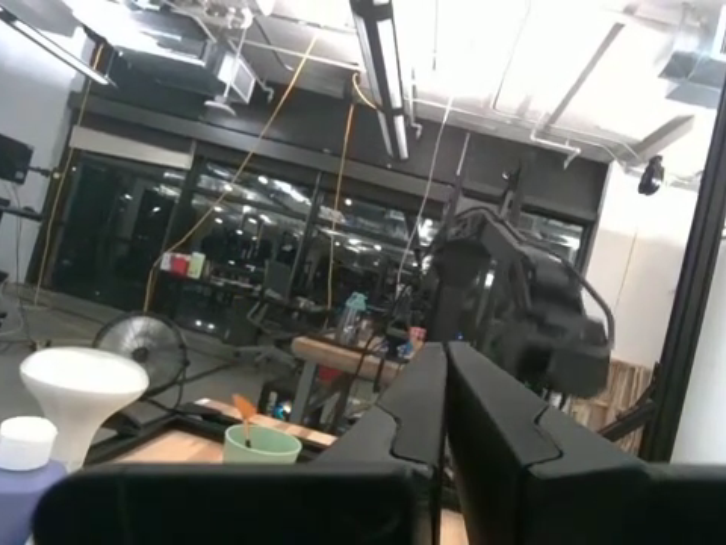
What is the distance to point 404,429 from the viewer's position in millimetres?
65

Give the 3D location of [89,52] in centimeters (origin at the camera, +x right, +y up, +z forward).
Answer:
(-252.5, 204.8, 478.4)

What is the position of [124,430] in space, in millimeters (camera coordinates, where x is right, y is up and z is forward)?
(-318, -213, 683)

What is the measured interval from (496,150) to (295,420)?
356.4cm

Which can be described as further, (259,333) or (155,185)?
(155,185)

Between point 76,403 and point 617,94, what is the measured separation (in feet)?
13.28

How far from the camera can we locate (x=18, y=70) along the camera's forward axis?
14.598ft

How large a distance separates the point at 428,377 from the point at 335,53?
447.1cm

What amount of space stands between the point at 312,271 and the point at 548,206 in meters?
2.34

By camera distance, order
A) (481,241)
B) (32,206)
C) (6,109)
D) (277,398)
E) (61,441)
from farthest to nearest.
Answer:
1. (6,109)
2. (32,206)
3. (277,398)
4. (481,241)
5. (61,441)

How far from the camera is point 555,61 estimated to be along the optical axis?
10.984 ft

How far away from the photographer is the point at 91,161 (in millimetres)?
4803

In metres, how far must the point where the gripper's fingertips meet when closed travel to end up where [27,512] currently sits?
0.29

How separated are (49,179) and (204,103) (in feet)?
5.03

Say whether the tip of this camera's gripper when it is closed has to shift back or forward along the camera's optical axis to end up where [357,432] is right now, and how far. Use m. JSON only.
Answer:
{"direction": "back", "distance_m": 0.044}

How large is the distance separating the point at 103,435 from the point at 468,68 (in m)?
3.75

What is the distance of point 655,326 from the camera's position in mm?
4261

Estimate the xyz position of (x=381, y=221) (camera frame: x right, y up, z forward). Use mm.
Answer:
(189, 476, 4635)

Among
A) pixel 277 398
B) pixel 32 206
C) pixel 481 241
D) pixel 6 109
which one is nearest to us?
pixel 481 241

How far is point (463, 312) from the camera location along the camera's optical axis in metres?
0.74

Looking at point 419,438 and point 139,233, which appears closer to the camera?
point 419,438

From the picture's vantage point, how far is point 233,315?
4.29m

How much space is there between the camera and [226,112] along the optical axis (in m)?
4.90

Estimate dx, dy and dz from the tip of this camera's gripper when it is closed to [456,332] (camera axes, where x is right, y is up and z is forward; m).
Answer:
(0.123, -0.071, 0.632)

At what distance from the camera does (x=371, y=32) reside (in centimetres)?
240.5

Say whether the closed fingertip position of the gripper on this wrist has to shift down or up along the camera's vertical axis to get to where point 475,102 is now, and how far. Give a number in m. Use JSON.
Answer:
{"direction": "up", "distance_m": 1.505}

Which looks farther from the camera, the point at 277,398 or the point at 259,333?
the point at 259,333
